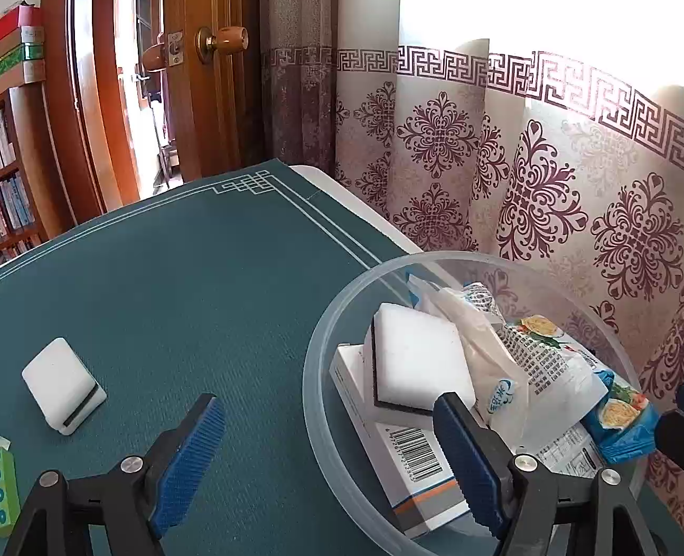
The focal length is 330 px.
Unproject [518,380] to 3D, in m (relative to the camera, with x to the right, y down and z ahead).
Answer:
(0.080, 0.044, 0.126)

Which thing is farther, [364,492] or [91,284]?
[91,284]

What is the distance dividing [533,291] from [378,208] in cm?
54.7

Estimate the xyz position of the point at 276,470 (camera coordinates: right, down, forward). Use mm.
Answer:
(-34, 99, 145)

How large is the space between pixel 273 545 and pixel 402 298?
168 mm

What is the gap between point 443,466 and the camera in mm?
121

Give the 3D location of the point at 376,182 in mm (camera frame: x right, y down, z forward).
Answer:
(77, -215, 705)

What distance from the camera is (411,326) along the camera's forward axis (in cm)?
14.5

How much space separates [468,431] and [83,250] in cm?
40.8

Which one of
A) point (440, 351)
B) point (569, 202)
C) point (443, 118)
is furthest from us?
point (443, 118)

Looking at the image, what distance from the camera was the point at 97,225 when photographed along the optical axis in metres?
0.335

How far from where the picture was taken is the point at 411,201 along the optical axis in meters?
0.540

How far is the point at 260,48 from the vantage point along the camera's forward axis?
734 mm

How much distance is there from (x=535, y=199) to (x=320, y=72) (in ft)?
1.947

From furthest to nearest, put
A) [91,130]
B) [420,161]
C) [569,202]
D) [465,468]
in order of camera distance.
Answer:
[91,130] → [420,161] → [569,202] → [465,468]

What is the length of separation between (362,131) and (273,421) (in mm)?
616

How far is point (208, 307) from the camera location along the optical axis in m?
0.235

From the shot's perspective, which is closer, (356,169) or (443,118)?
(443,118)

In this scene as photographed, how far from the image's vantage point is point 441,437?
0.100m

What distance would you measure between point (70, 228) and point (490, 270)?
1.382 m

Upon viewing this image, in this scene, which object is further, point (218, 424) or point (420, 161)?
point (420, 161)

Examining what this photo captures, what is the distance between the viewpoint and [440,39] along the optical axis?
0.370 m

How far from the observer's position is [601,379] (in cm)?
12.6
